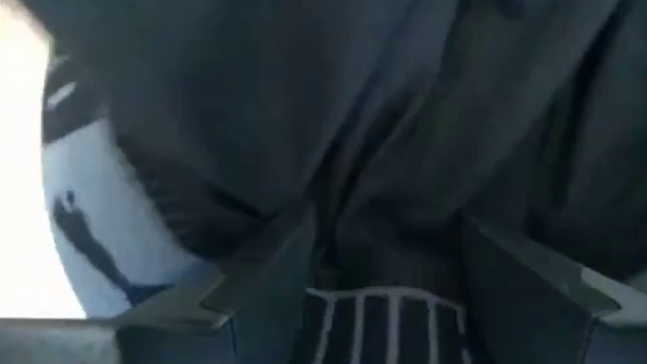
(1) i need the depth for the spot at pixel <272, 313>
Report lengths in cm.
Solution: 8.3 cm
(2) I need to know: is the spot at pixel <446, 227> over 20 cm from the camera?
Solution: nope
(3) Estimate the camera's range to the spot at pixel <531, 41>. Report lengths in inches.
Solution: 3.7 in
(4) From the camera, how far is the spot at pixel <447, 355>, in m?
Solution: 0.090 m
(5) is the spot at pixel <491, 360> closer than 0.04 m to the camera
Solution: nope
